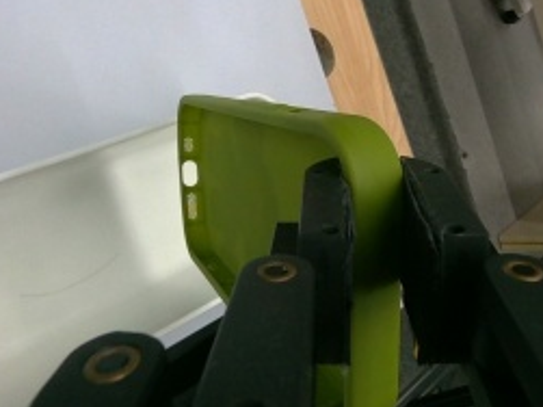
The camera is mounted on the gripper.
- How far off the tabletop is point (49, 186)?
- 0 mm
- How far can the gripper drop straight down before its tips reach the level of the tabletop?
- 242 mm
